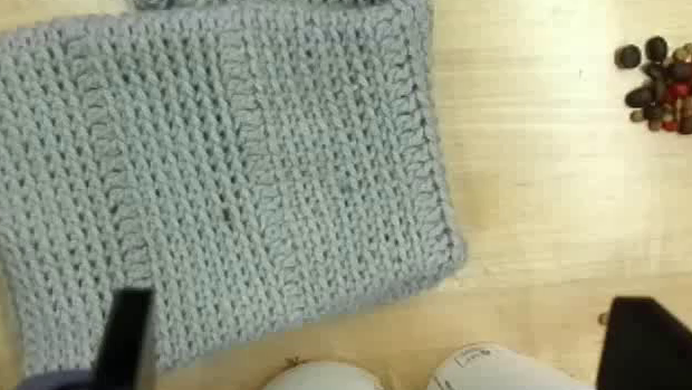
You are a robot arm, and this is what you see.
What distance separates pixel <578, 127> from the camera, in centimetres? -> I'd estimate 37.8 cm.
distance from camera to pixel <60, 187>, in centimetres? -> Close to 32.1 cm.
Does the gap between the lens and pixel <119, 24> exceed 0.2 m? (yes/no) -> yes
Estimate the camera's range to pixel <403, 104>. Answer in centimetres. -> I'd say 34.3 cm.
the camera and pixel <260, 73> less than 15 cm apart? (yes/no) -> no
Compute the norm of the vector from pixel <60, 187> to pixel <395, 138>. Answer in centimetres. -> Estimated: 13.9 cm.
